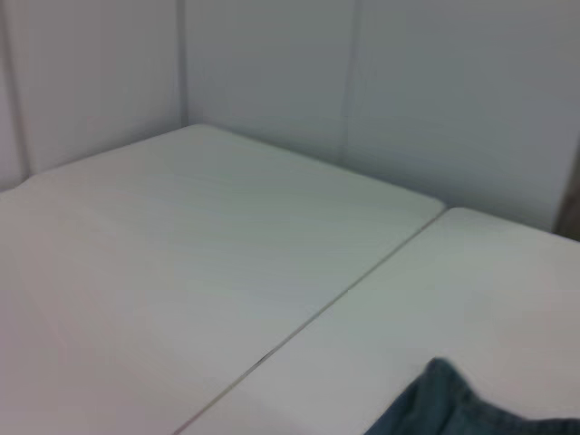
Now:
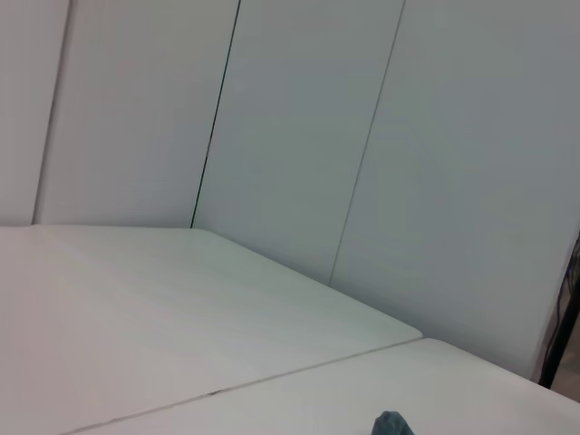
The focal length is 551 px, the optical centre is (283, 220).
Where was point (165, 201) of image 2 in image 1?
[150, 105]
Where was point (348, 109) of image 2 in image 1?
out of view
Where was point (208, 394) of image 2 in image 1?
[260, 361]
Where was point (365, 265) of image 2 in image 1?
[375, 137]
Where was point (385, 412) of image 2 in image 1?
[432, 360]
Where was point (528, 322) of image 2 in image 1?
[551, 171]
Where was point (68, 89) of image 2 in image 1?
[9, 23]
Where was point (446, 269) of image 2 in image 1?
[461, 130]
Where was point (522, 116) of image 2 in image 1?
out of view
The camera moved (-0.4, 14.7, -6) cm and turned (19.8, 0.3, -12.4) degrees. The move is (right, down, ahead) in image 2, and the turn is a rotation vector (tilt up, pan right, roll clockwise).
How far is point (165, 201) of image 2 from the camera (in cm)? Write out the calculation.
Match in image 1: (150, 105)
Lens distortion: small
Without the rotation = (150, 105) rotated by (-19.8, -0.3, 12.4) degrees = (156, 270)
Parallax in y = 270 - 201 = 69 px
Pixels from centre = 270 - 220 = 50 px
Depth = (focal length × move down - pixels from centre × move ahead) / parallax = (551 × 14.7 - 50 × (-6)) / 69 = (8099.7 - (-300)) / 69 = 8399.7 / 69 = 121.7 cm
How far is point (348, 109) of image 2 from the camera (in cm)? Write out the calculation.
Match in image 1: out of view, so can't triangulate
Estimated depth ≈ 107.1 cm
